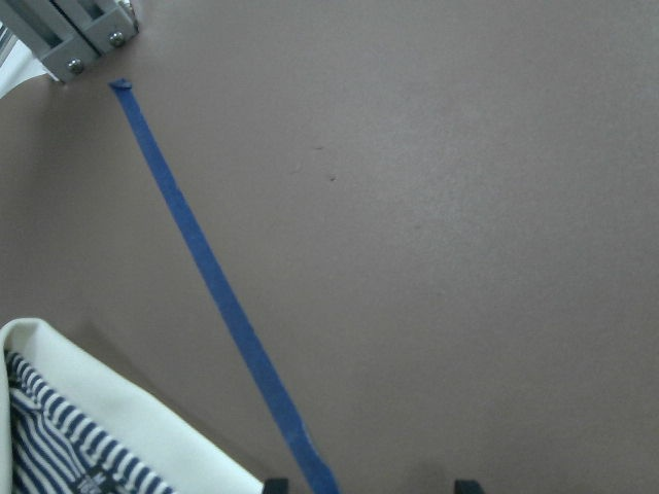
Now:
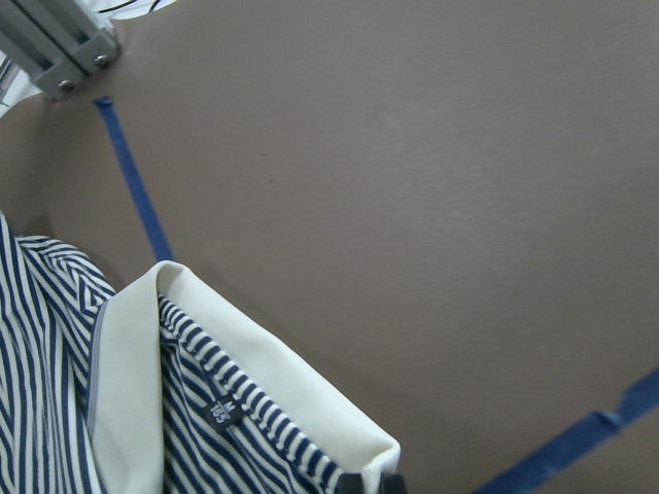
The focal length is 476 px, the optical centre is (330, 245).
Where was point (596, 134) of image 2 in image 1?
out of view
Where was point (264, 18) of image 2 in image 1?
out of view
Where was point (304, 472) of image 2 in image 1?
out of view
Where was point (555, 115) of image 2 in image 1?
out of view
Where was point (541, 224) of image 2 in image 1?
out of view
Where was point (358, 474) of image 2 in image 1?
out of view
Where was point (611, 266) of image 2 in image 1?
out of view
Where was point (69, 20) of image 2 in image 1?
out of view
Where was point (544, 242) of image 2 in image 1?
out of view
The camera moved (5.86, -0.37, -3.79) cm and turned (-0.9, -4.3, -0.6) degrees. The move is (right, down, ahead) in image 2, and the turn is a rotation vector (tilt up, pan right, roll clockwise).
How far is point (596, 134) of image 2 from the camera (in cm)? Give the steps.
Same point in image 1: out of view, so can't triangulate
Depth by eye ≈ 22.0 cm
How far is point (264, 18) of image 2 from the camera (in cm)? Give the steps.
Same point in image 1: out of view, so can't triangulate
Depth by eye ≈ 33.7 cm
